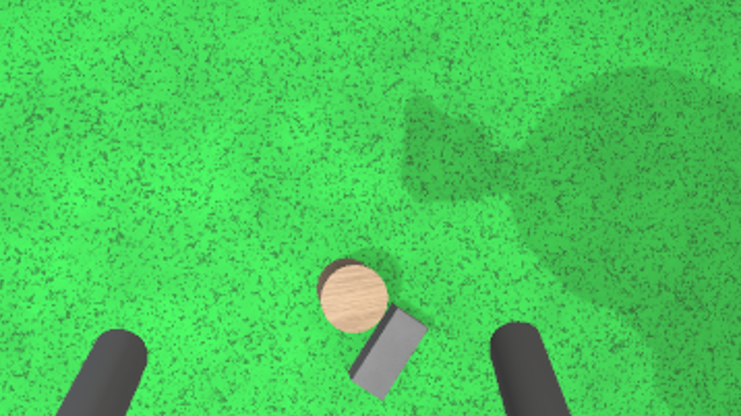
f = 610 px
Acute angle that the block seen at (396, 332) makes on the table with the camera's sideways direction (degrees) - 56 degrees
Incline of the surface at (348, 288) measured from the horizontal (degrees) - 0 degrees
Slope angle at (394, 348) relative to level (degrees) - 0 degrees
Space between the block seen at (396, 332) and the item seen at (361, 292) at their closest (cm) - 1.3 centimeters
